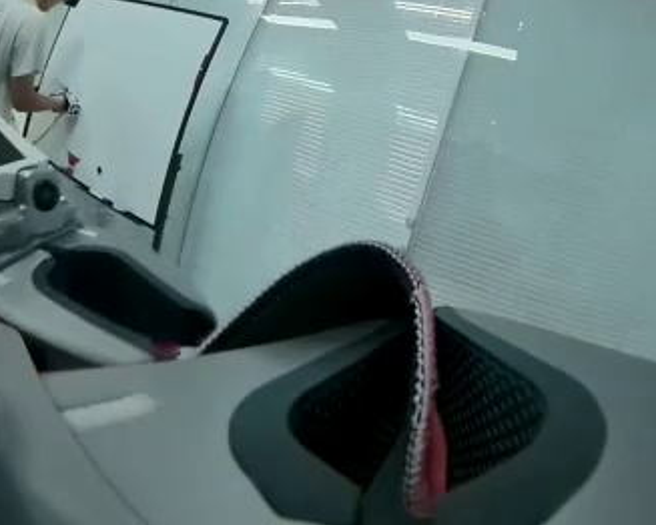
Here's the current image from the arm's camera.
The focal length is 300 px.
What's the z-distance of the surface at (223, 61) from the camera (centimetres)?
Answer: 142.2 centimetres
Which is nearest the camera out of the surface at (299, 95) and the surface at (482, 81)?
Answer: The surface at (482, 81)
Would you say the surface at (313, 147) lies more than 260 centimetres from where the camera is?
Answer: No
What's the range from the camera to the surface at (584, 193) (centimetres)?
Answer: 70.2 centimetres
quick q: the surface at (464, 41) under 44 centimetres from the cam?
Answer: No
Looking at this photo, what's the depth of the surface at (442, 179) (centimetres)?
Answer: 93.7 centimetres
